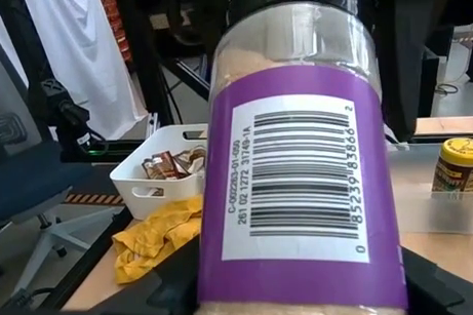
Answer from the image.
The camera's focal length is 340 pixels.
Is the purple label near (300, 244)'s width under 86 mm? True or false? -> true
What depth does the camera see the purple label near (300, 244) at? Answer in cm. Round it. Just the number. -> 5
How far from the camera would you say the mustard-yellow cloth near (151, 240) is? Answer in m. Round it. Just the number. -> 0.42
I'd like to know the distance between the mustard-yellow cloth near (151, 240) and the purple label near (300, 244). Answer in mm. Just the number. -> 389
